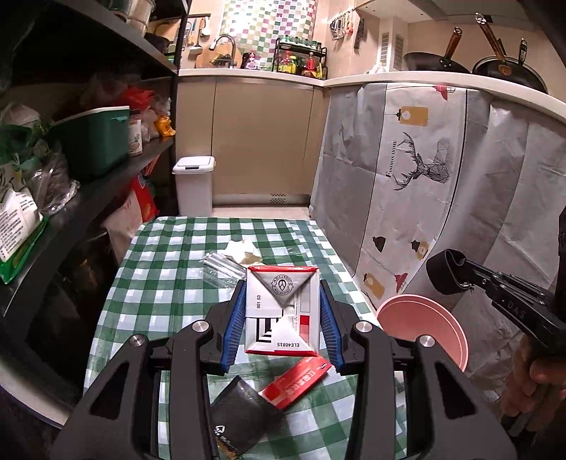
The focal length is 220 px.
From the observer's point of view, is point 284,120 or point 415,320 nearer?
point 415,320

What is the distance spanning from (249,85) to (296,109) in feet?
0.982

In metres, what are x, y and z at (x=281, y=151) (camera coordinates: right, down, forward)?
(-0.013, -0.459, 1.207)

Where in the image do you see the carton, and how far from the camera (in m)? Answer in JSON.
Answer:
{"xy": [281, 308], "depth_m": 0.102}

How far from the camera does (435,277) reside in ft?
0.516

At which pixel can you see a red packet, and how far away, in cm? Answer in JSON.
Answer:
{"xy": [297, 380], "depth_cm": 21.3}

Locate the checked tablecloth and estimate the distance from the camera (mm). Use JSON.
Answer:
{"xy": [159, 283], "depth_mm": 343}

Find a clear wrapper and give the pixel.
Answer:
(221, 270)

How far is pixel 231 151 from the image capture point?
1134mm

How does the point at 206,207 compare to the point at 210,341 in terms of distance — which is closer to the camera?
the point at 210,341

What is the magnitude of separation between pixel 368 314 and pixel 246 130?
3.546ft

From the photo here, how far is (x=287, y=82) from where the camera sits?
99.4 centimetres

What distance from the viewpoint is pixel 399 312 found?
1.451ft

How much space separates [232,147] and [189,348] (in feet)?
3.941

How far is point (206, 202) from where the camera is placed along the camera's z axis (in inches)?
39.51

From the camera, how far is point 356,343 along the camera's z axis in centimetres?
6.9

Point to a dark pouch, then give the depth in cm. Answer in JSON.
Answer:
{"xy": [240, 414], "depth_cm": 16.7}

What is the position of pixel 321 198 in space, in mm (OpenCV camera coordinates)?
(205, -175, 1162)

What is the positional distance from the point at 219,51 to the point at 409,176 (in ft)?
4.639

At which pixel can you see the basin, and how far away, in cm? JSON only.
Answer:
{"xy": [424, 325], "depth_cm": 42.4}

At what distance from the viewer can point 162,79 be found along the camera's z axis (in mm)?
784

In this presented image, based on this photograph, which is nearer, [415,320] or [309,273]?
[309,273]

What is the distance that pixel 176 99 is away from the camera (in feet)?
2.839
